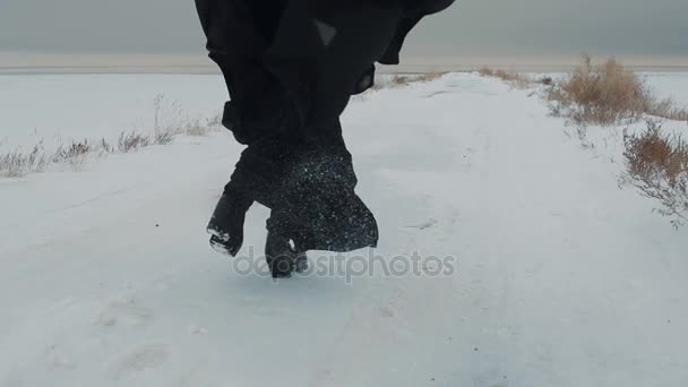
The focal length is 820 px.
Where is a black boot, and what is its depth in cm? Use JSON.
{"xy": [229, 223], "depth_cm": 325.8}
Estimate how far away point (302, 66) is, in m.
2.953
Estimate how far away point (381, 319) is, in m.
3.206
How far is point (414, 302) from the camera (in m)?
3.350
